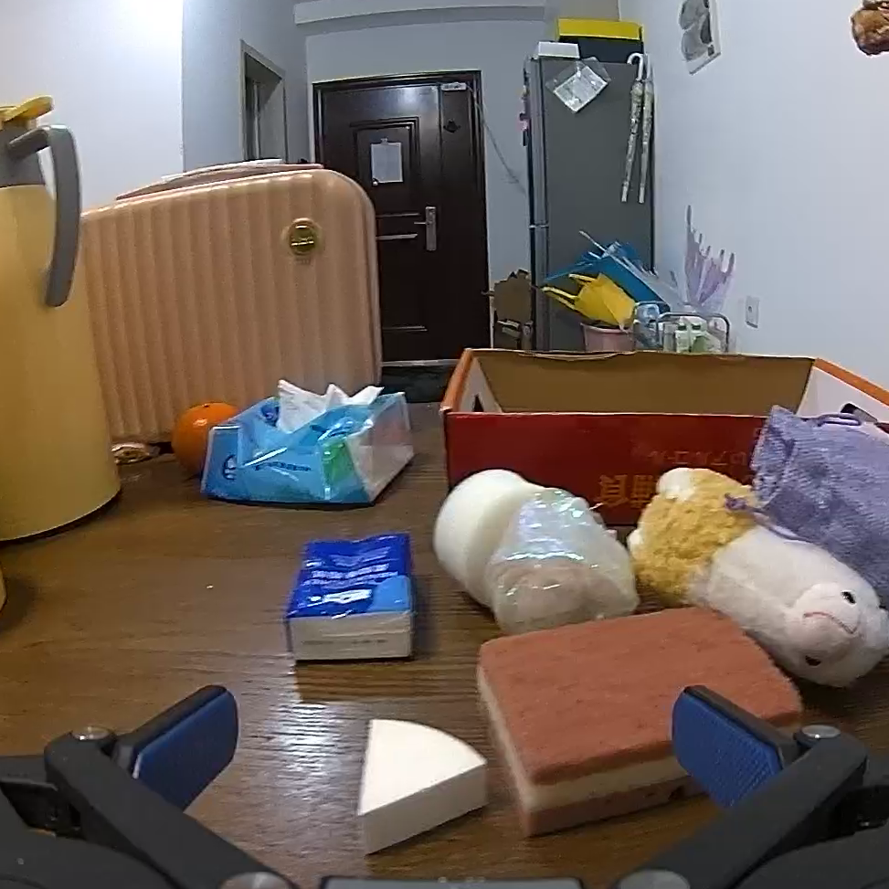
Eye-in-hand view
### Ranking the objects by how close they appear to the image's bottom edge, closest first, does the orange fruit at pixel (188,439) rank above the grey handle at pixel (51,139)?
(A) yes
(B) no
A

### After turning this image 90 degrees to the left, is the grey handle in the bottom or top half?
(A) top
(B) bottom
B

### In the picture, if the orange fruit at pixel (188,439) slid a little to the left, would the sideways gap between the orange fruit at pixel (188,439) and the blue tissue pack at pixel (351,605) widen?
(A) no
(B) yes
B

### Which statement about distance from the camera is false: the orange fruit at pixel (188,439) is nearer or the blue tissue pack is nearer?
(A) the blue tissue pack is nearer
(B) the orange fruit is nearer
B

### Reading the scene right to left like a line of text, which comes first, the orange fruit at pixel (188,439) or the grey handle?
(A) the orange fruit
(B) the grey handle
A

